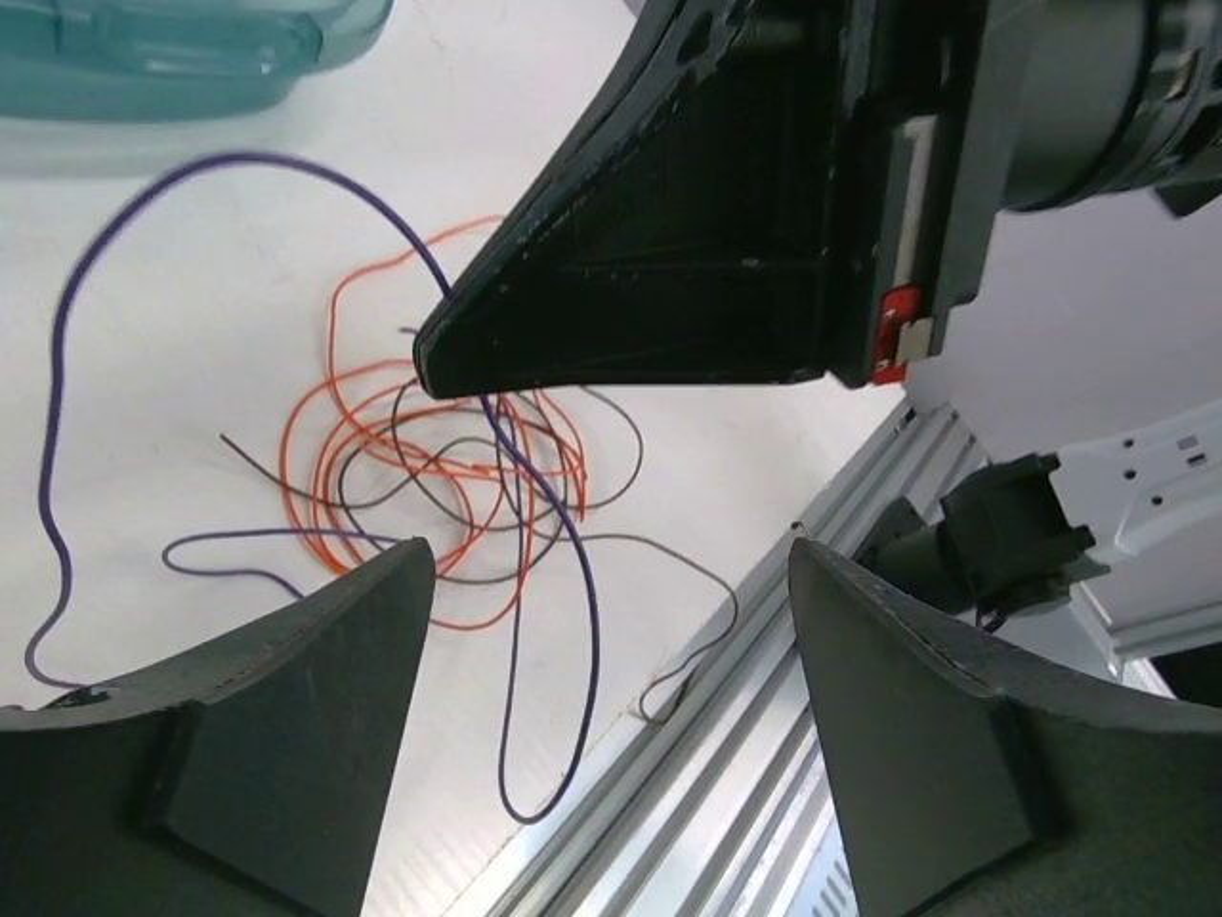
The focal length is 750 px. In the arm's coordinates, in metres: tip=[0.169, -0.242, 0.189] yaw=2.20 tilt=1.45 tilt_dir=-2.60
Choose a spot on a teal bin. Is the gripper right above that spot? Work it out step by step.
Teal bin: at (79, 58)
Spot straight below the gripper: (329, 727)
Offset right in the image ≈ -0.148 m
Offset up in the image ≈ 0.201 m
Image right, in the arm's axes = (cos(yaw), sin(yaw)) = (cos(2.20), sin(2.20)) = (-0.589, 0.808)
Image up, in the arm's axes = (-sin(yaw), cos(yaw)) = (-0.808, -0.589)
Move = offset right × image right + offset up × image up = -0.148 × (-0.589, 0.808) + 0.201 × (-0.808, -0.589) = (-0.075, -0.238) m
Target = tip + move = (0.169, -0.242) + (-0.075, -0.238) = (0.094, -0.480) m
Length of the move = √((-0.075)² + (-0.238)²) = 0.250 m
Lined up (within 0.02 m)? 0.250 ≥ 0.02, so no
